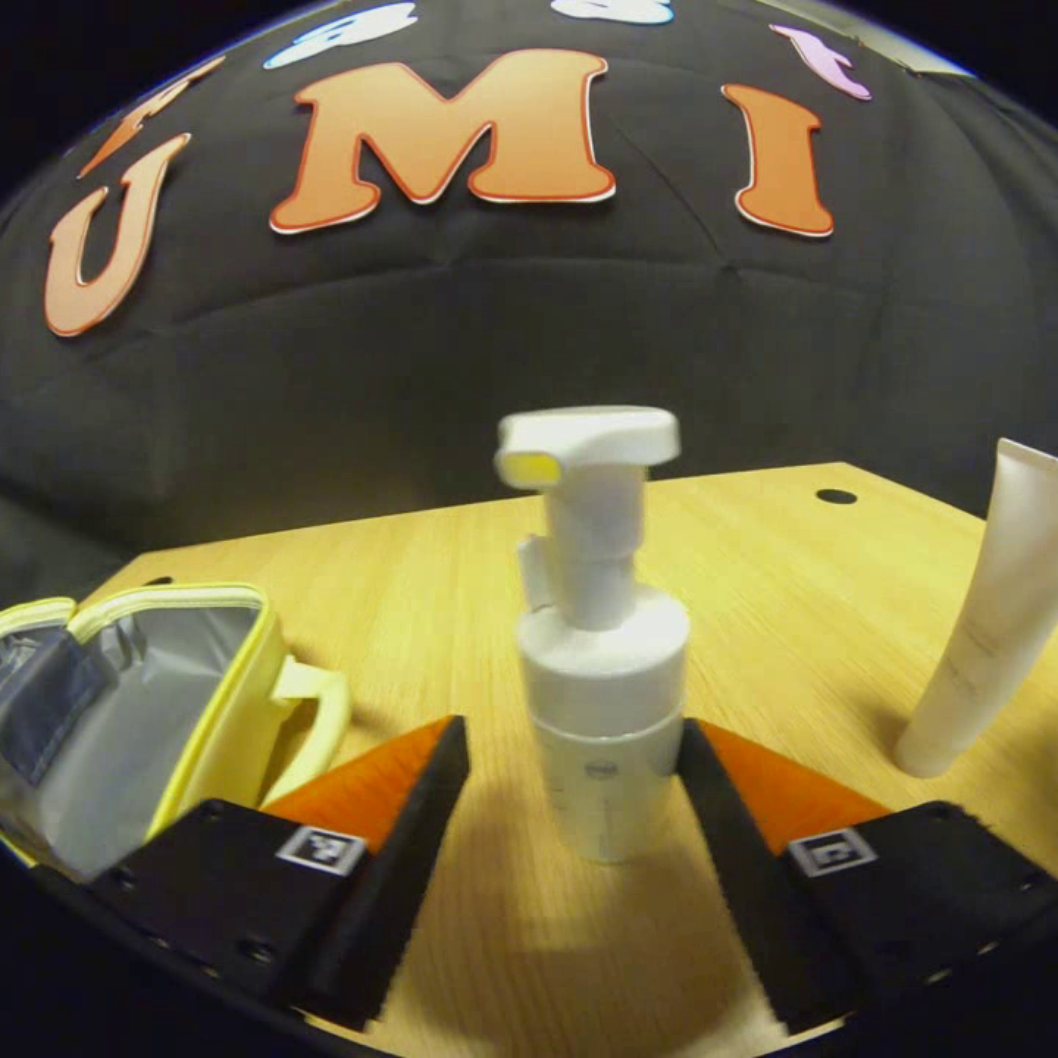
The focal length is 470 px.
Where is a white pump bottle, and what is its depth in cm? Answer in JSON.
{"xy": [598, 626], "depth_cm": 10.2}
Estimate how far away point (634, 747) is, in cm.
10.9
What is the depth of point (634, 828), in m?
0.132
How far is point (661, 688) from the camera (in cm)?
10.3
